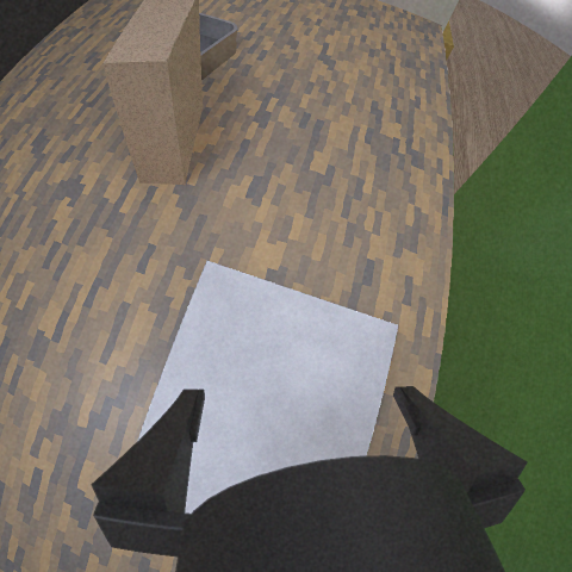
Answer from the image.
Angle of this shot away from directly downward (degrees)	22
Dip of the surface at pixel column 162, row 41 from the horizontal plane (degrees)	0
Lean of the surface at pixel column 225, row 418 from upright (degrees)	90
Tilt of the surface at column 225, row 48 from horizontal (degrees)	90
